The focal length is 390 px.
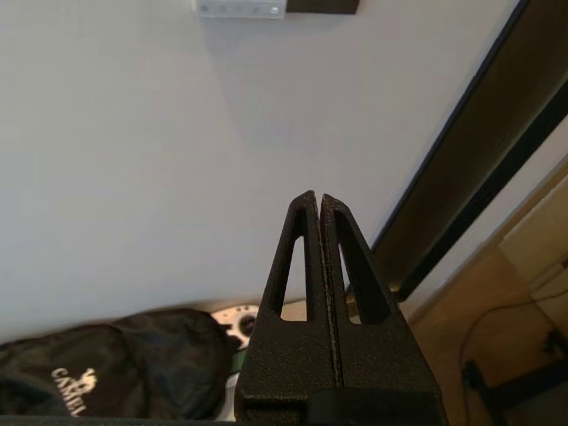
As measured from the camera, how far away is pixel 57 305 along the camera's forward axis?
0.66 m

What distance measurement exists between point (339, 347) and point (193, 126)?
42.5cm

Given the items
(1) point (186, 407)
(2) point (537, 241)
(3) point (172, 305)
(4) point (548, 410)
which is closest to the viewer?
(1) point (186, 407)

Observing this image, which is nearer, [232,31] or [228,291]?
[232,31]

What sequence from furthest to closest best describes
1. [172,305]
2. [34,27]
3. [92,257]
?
[172,305] > [92,257] > [34,27]

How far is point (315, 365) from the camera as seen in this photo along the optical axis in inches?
2.99

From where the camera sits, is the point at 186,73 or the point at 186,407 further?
the point at 186,407

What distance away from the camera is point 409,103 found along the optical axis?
56.0cm

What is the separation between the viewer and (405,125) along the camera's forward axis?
59.5 cm

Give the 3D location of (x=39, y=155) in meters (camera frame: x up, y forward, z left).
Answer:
(0.063, 0.426, 0.269)

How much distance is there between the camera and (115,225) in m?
0.55

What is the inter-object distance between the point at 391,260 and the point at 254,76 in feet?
2.54

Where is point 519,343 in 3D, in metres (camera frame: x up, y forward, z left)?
(-0.606, 1.757, -1.094)

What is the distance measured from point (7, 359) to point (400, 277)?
101.8 centimetres

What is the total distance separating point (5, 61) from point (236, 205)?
1.116 feet

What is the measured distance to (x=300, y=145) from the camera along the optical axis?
0.55 m

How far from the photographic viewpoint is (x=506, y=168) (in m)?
0.85

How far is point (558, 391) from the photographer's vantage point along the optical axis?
4.932 feet

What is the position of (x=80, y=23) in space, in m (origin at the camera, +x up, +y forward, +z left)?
(0.166, 0.338, 0.177)

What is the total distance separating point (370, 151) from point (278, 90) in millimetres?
215

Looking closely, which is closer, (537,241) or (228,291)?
(228,291)

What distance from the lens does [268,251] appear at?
748 mm

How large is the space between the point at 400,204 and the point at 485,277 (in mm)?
1495
